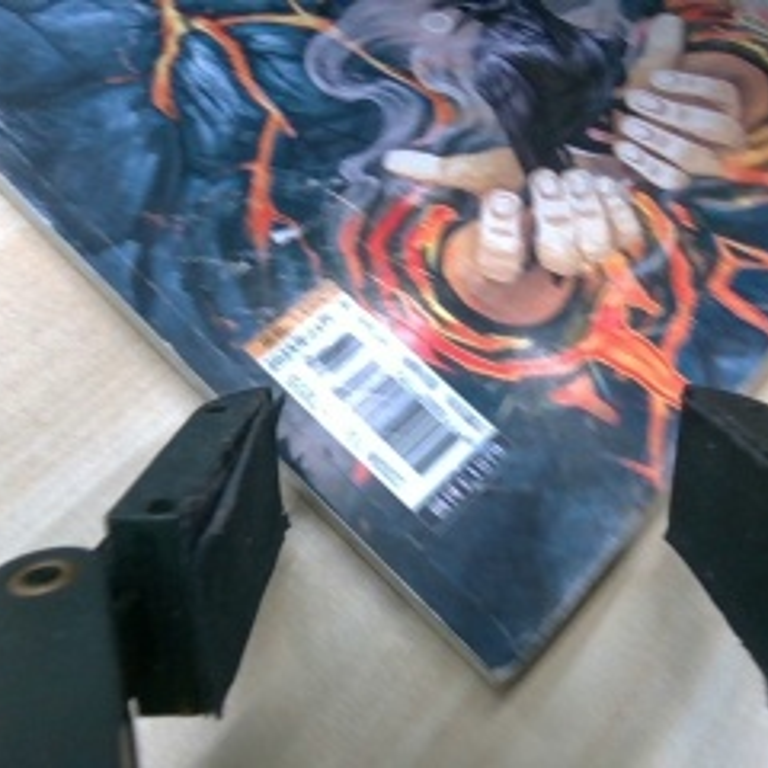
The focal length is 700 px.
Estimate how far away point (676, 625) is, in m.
0.109
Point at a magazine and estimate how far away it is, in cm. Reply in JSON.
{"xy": [472, 216], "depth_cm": 13.2}
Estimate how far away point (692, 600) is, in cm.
11.1
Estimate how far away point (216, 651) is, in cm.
6.8
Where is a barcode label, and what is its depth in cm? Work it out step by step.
Location: (350, 372)
Edge pixels: (287, 314), (460, 476)
Apparent size = √((460 − 287)² + (476 − 314)²) = 237 px
Real size ≈ 4.0 cm
Depth = focal length × real size / apparent size = 700 × 4.0 / 237 = 11.8 cm
